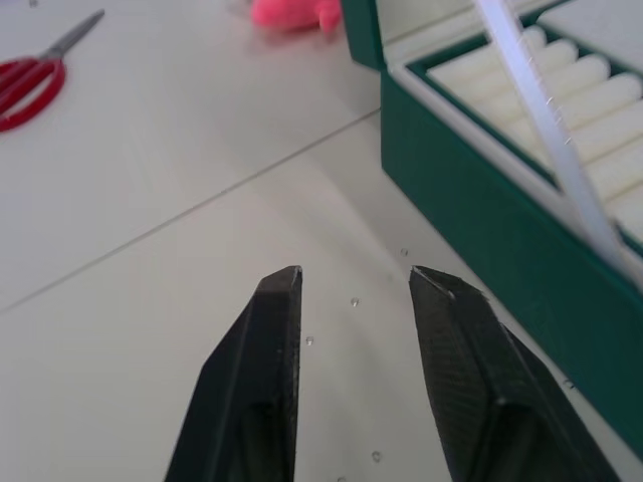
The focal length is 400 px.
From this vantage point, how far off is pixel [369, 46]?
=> The depth is 0.170 meters.
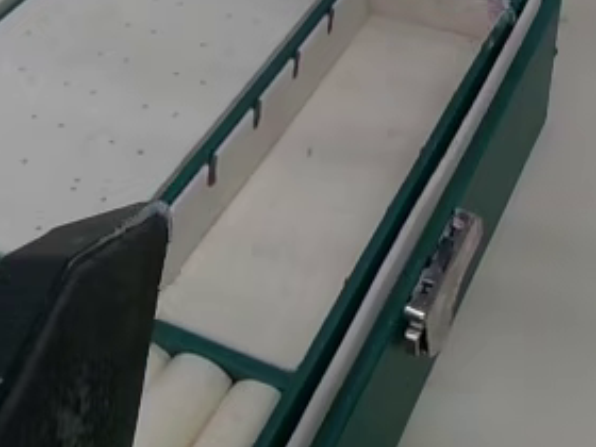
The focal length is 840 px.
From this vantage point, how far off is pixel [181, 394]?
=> The depth is 0.177 meters.
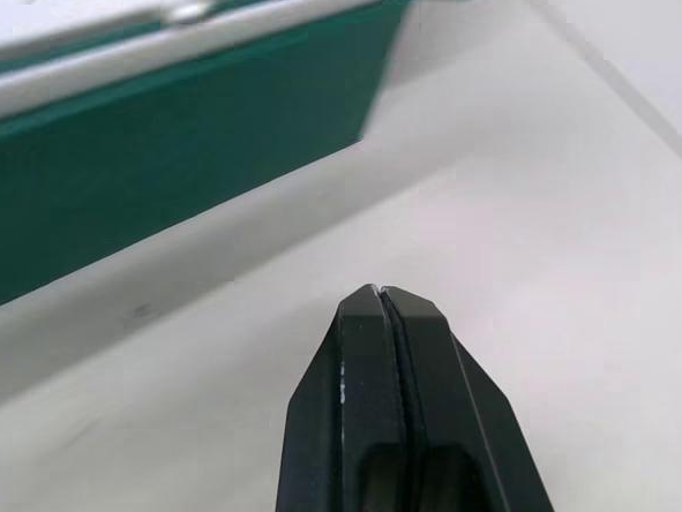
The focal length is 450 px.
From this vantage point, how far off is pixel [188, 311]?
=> The depth is 0.131 meters.
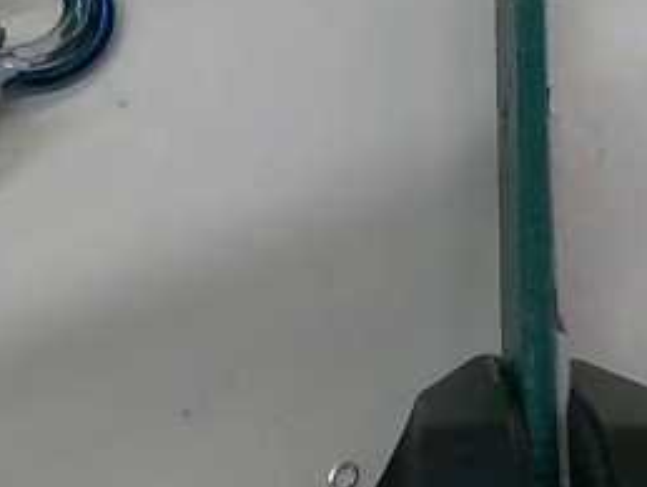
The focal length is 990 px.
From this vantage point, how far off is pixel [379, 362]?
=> The depth is 0.110 meters.
